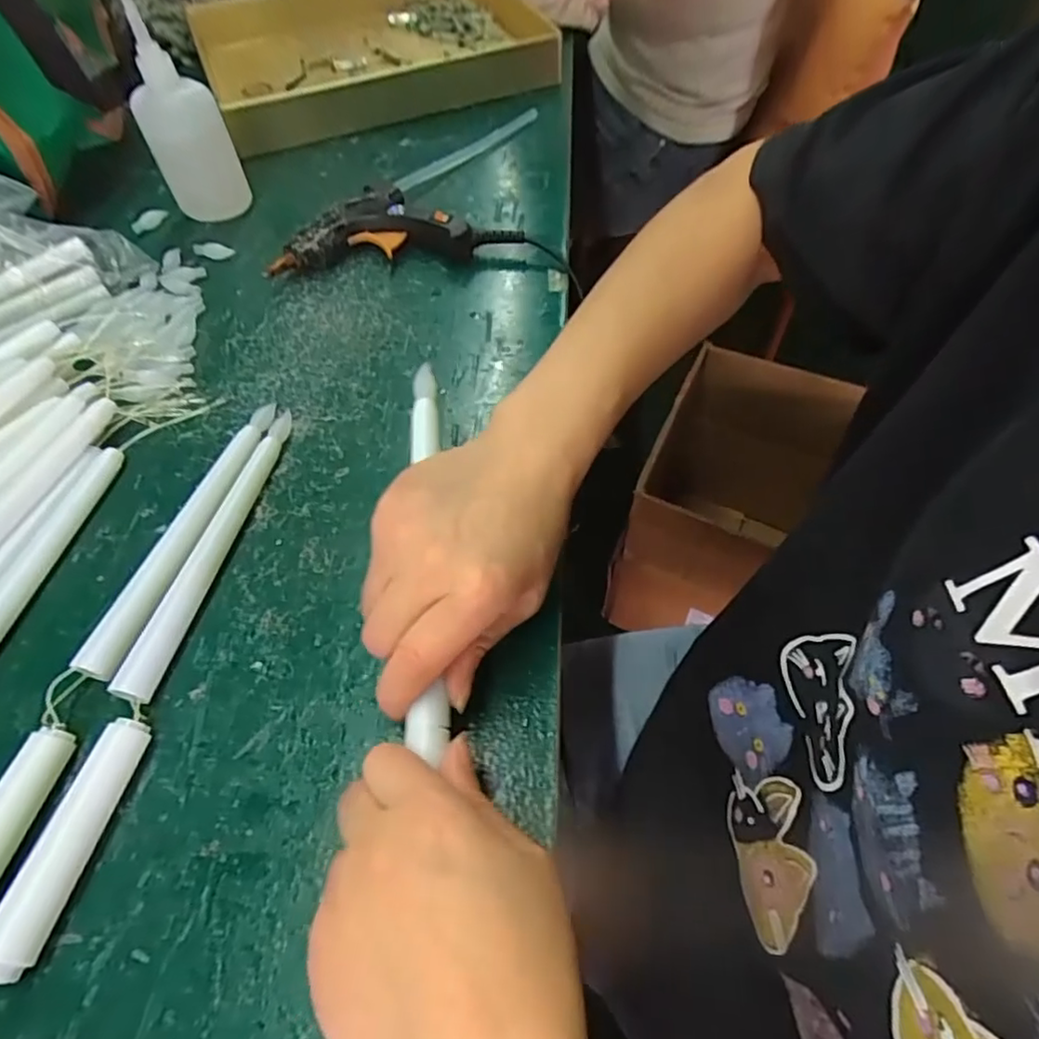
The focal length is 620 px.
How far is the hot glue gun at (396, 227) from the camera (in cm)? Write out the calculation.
Endpoints: (273, 261), (525, 240)
True size ≈ 18.4 cm
Size in the image = √((525 − 273)² + (261 − 240)²) = 253 px
Distance from the camera = focal length × true size / size in the image = 620 × 18.4 / 253 = 45.1 cm
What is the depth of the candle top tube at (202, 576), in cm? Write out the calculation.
Endpoints: (291, 419), (119, 698)
True size ≈ 16.6 cm
Size in the image = √((291 − 119)² + (698 − 419)²) = 328 px
Distance from the camera = focal length × true size / size in the image = 620 × 16.6 / 328 = 31.4 cm
